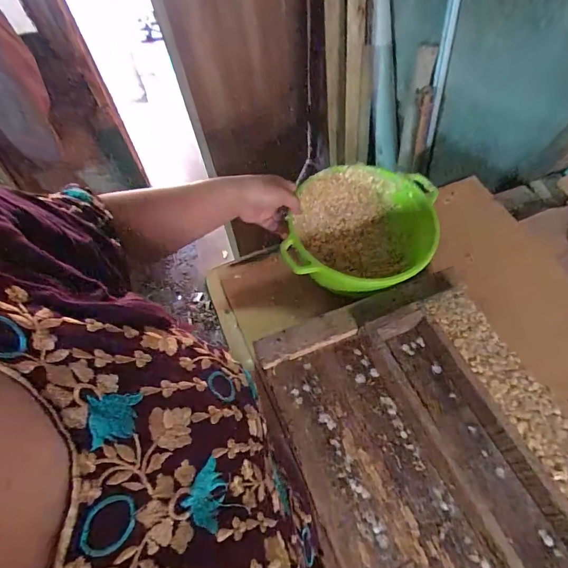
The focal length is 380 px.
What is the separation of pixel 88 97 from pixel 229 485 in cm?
145.1

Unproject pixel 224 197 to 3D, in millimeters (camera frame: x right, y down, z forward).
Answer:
(-77, -111, 492)

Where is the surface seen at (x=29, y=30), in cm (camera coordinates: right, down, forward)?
(-72.7, -72.4, 109.7)

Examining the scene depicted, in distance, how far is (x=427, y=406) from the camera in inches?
18.20

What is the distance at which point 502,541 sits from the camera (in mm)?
365

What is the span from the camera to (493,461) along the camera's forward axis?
431 millimetres

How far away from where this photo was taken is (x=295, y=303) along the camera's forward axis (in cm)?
57.4

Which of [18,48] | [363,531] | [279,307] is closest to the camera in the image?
[363,531]

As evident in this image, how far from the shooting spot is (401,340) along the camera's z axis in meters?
0.502

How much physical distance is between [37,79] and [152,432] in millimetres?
1258

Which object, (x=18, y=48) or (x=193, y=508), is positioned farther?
(x=18, y=48)

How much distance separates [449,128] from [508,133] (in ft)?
0.487

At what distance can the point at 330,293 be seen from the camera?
22.21 inches

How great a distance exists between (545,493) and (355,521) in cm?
19.5

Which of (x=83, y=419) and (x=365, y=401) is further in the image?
(x=365, y=401)

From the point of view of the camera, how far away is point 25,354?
18.5 centimetres

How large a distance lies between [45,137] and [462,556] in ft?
4.706

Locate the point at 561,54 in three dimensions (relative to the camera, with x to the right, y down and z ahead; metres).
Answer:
(0.588, -0.488, 0.814)

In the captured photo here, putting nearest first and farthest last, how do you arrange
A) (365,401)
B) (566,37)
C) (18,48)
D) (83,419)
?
(83,419)
(365,401)
(566,37)
(18,48)

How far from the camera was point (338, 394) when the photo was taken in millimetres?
464

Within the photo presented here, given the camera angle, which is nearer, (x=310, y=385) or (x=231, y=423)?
(x=231, y=423)

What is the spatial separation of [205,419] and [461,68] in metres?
1.058

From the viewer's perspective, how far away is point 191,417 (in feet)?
0.719
